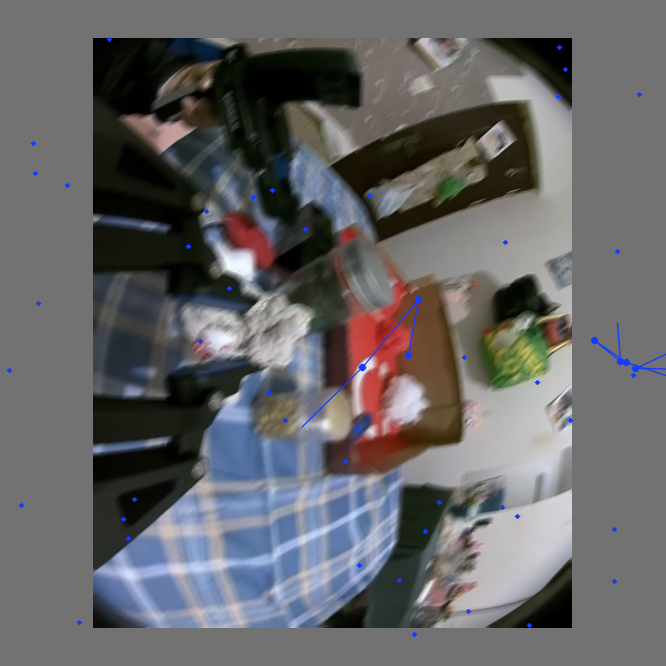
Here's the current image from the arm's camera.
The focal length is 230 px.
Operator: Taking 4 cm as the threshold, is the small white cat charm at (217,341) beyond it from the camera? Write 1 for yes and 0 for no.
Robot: 1
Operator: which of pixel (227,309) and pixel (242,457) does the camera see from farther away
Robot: pixel (242,457)
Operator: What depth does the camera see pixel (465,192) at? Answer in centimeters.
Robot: 113
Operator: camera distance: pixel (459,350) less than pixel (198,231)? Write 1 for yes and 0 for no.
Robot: 0
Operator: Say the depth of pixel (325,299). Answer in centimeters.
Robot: 16
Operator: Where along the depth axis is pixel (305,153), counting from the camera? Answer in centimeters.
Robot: 43
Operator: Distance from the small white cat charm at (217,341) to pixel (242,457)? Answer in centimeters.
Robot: 12
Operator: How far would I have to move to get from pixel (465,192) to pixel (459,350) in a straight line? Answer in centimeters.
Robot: 114
